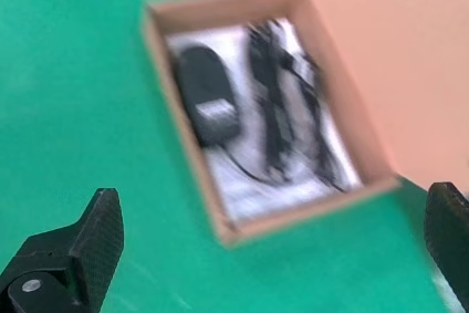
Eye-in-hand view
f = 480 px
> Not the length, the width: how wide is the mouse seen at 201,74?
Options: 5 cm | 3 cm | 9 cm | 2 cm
5 cm
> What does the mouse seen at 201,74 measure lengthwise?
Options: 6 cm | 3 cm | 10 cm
10 cm
